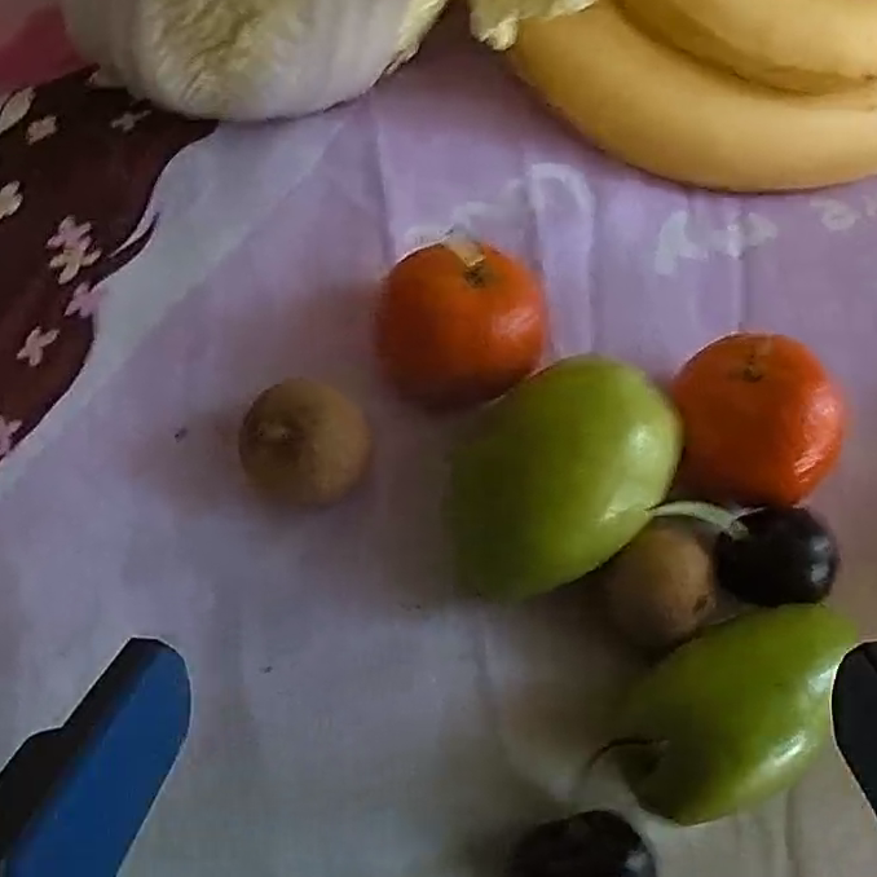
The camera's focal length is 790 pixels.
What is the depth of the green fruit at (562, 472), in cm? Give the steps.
Real size ≈ 5.3 cm
Opposite edges: (455, 563), (659, 391)
Size in pixels = √((659 − 455)² + (563 − 391)²) = 267 px
Distance from the camera = focal length × real size ÷ size in pixels = 790 × 5.3 ÷ 267 = 15.7 cm
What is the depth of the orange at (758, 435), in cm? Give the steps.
Real size ≈ 3.7 cm
Opposite edges: (758, 334), (758, 503)
Size in pixels = 503 − 334 = 169 px
Distance from the camera = focal length × real size ÷ size in pixels = 790 × 3.7 ÷ 169 = 17.3 cm
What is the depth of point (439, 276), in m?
0.164
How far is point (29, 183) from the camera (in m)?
0.188
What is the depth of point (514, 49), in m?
0.195
